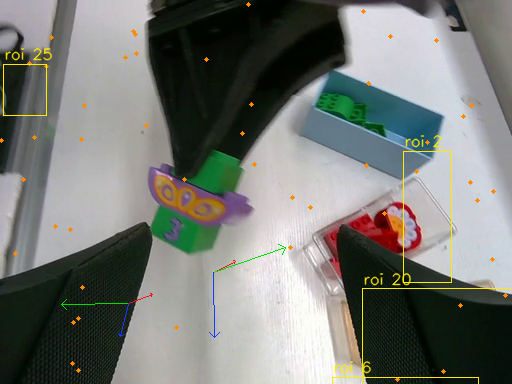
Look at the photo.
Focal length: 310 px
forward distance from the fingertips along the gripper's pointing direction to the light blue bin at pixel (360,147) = 24.1 cm.
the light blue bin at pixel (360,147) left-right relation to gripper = Right.
